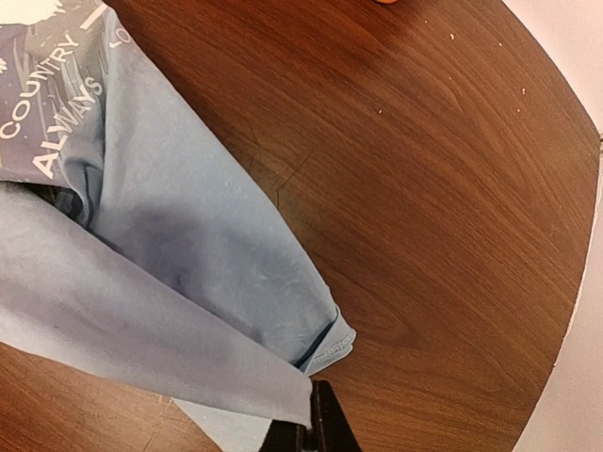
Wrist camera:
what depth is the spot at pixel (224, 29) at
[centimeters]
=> 18.4 cm
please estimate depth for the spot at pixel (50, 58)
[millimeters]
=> 131 mm
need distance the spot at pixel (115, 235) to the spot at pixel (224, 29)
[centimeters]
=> 14.9 cm
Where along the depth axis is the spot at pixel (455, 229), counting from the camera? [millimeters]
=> 231 mm
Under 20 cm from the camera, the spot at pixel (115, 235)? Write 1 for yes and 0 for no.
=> 1
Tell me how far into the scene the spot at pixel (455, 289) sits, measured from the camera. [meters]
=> 0.229 m
